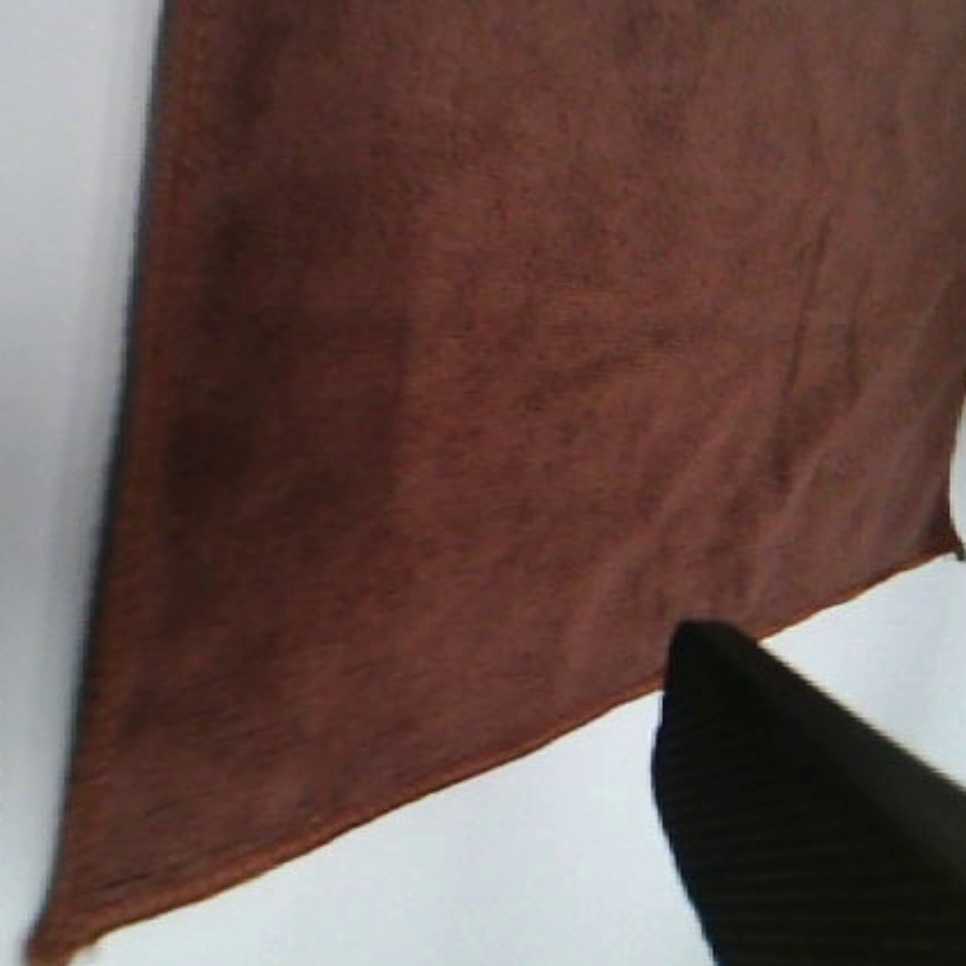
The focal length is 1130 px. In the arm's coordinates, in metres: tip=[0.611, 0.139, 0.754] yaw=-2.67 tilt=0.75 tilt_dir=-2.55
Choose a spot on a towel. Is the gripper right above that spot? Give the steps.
Towel: at (564, 341)
Going straight down, the gripper lands at: (161, 604)
Error right in the picture ≈ 0.087 m
Error up in the picture ≈ 0.021 m
Picture right, in the arm's axes = (cos(yaw), sin(yaw)) = (cos(-2.67), sin(-2.67)) = (-0.891, -0.454)
Picture up, in the arm's axes = (-sin(yaw), cos(yaw)) = (0.454, -0.891)
Move = error right × picture right + error up × picture up = 0.087 × (-0.891, -0.454) + 0.021 × (0.454, -0.891) = (-0.068, -0.058) m
Goal = tip + move = (0.611, 0.139) + (-0.068, -0.058) = (0.543, 0.081) m
Distance to move = √((-0.068)² + (-0.058)²) = 0.089 m
Lined up (within 0.02 m)? 0.089 ≥ 0.02, so no
